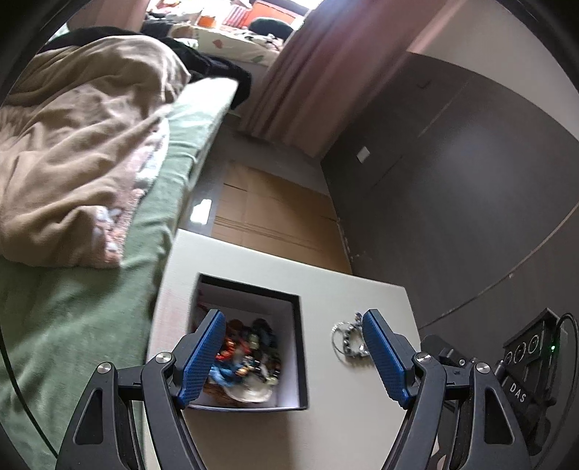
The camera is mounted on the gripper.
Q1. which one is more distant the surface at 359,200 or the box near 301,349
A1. The surface at 359,200 is the more distant one.

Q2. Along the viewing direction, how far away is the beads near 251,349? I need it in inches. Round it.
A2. 7 in from the camera.

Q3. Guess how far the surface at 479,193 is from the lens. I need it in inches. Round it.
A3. Approximately 22 in.

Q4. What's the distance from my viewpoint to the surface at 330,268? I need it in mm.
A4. I'd estimate 1022 mm.

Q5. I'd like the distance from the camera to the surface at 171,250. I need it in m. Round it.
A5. About 0.24 m.

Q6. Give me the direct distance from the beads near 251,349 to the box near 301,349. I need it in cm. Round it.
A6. approx 5 cm

